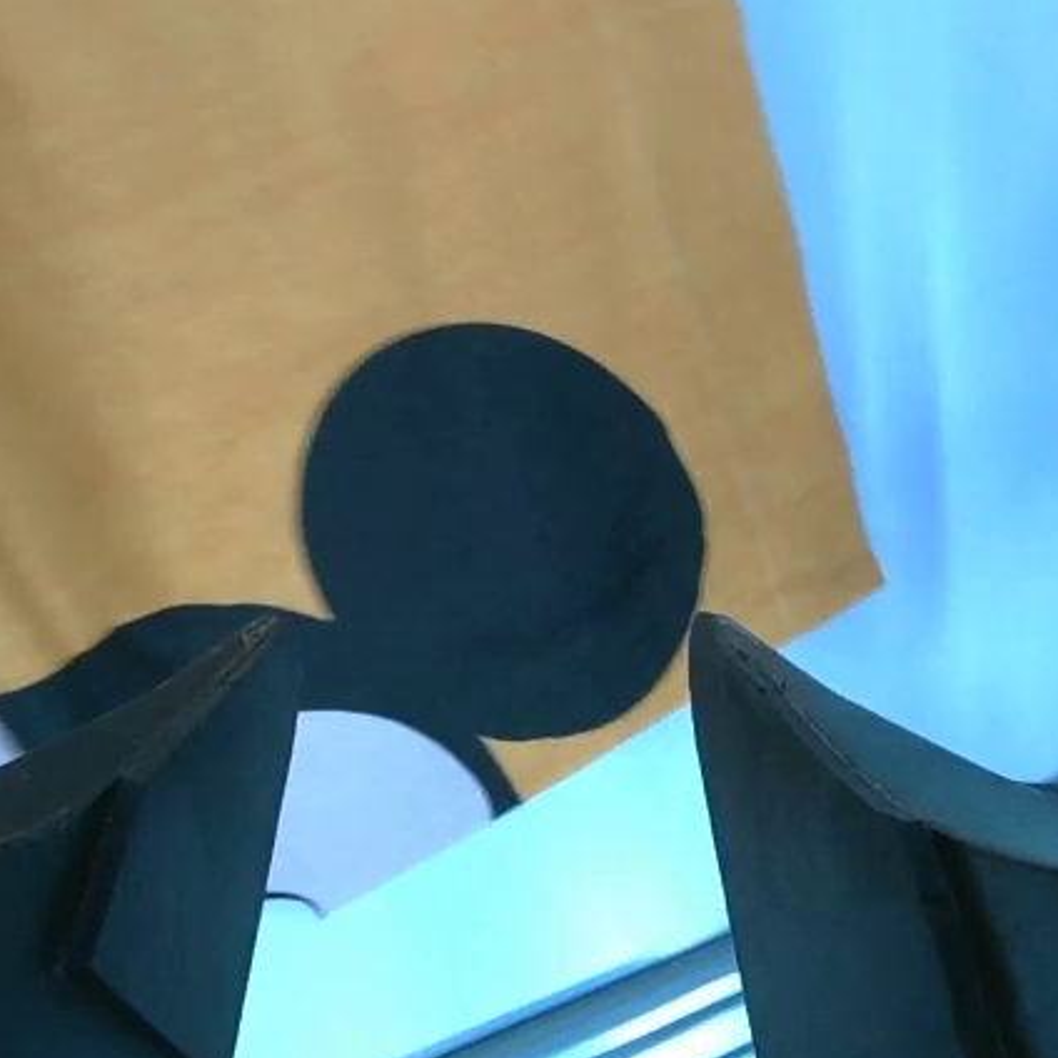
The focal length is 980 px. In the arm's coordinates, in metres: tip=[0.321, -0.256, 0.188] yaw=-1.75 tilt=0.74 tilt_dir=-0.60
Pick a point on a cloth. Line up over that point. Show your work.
Cloth: pixel (58, 200)
Where the gripper would land: (306, 468)
Offset right in the picture ≈ -0.065 m
Offset up in the picture ≈ 0.079 m
Picture right, in the arm's axes = (cos(yaw), sin(yaw)) = (cos(-1.75), sin(-1.75)) = (-0.178, -0.984)
Picture up, in the arm's axes = (-sin(yaw), cos(yaw)) = (0.984, -0.178)
Move = offset right × picture right + offset up × picture up = -0.065 × (-0.178, -0.984) + 0.079 × (0.984, -0.178) = (0.089, 0.050) m
Target = tip + move = (0.321, -0.256) + (0.089, 0.050) = (0.410, -0.206) m
Distance to move = √(0.089² + 0.050²) = 0.102 m
Lined up already (within 0.02 m)? 0.102 ≥ 0.02, so no
